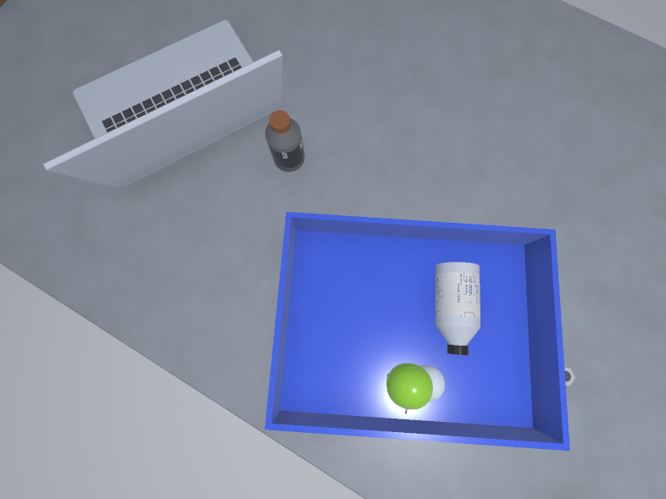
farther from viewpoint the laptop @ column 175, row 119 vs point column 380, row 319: point column 380, row 319
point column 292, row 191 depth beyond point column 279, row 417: 0.114 metres
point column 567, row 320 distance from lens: 0.569 metres
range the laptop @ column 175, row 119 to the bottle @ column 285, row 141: 0.150 metres
